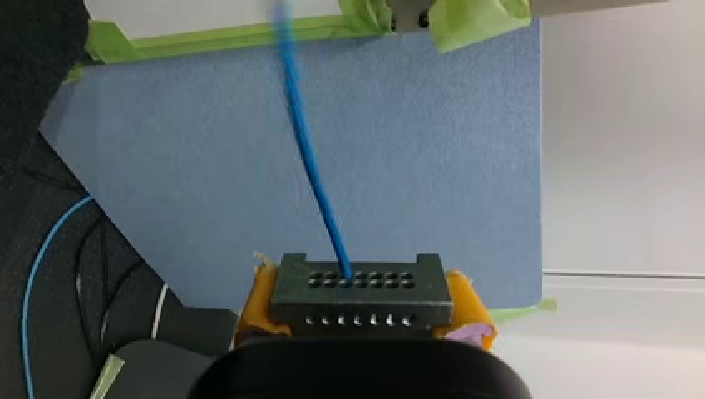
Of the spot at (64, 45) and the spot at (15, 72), the spot at (64, 45) is lower.
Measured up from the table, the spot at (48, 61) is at 0.044 meters.
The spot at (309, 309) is 0.344 meters above the table.
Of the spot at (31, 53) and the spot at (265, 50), the spot at (31, 53) is higher.
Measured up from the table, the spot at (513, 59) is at 0.000 meters.
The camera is 0.384 meters above the table.
